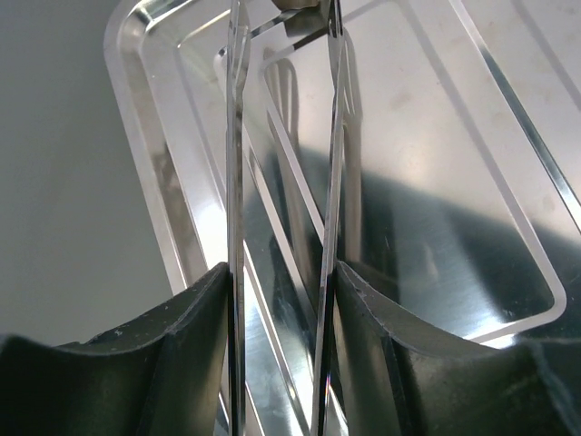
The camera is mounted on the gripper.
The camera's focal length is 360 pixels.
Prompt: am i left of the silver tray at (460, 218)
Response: Yes

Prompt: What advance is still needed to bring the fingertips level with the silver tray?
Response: 1.0 inches

